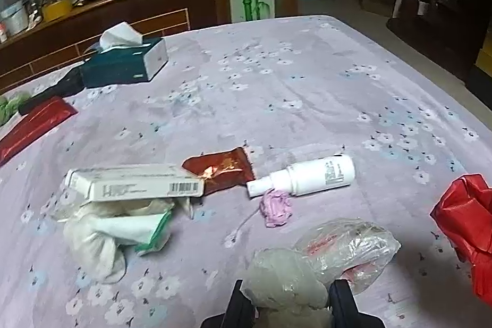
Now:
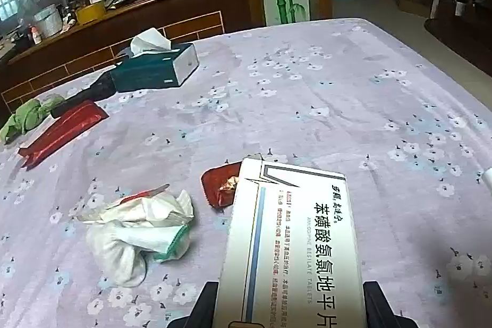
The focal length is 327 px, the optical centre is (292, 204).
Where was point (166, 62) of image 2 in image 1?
[136, 57]
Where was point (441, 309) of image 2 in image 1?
[428, 290]
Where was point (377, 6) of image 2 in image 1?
[339, 5]
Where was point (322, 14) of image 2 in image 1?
[287, 11]
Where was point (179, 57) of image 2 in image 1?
[149, 52]
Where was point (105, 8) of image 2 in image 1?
[72, 5]
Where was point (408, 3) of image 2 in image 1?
[370, 3]
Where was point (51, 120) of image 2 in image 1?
[19, 117]
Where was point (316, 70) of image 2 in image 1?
[287, 65]
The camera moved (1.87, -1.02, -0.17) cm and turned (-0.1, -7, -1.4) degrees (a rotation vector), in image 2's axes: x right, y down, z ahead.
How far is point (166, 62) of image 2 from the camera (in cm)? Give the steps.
Match in image 1: (136, 57)
Lens distortion: too large to triangulate
Estimated depth ≈ 48.2 cm
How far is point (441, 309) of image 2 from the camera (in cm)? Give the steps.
Match in image 1: (428, 290)
Lens distortion: too large to triangulate
Estimated depth ≈ 22.4 cm
